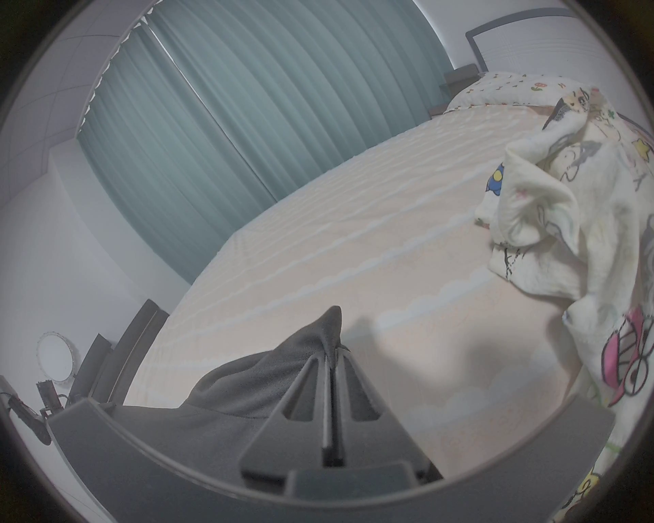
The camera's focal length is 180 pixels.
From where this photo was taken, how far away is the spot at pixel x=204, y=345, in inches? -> 10.4 in
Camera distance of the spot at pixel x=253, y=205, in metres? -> 1.391 m
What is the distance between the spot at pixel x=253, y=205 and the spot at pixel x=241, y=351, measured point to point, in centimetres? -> 142.3 cm
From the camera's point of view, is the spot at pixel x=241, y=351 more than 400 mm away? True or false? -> false
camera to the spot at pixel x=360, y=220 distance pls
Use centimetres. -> 28.1 cm
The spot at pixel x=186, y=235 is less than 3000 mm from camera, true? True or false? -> true
